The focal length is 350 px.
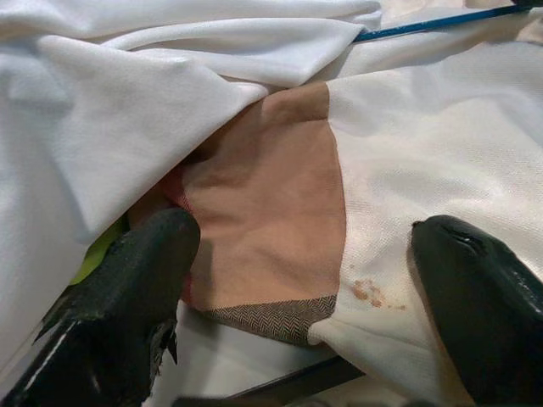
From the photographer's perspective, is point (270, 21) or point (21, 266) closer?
point (21, 266)

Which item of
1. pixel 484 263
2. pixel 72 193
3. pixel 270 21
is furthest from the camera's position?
pixel 270 21

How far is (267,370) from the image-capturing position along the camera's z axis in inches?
3.98

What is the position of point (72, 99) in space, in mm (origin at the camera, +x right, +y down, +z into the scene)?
(-60, -30, 100)

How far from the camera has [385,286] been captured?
0.326 ft

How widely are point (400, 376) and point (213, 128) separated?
3.71 inches

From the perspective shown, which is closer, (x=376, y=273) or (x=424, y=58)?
(x=376, y=273)

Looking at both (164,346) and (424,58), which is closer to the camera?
(164,346)

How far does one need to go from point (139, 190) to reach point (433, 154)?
106 mm

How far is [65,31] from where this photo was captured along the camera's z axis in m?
0.107

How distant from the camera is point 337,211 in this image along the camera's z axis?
0.124 meters

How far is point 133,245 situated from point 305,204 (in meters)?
0.067

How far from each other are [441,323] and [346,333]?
24 mm

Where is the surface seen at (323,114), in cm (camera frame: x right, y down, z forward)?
(1.9, -3.5, 13.6)

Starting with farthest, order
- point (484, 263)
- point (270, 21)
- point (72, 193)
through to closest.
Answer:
point (270, 21) → point (72, 193) → point (484, 263)

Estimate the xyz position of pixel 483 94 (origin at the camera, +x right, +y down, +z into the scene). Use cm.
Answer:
(8.5, -4.5, 14.1)

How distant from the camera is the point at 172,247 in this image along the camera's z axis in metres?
0.083

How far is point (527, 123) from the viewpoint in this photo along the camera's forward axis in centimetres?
12.4

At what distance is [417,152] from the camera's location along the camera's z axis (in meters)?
0.128

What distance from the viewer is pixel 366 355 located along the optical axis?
9.0cm

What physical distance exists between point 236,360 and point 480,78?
15.0cm

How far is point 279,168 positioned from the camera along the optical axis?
0.131 metres

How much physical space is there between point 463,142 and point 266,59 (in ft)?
0.274
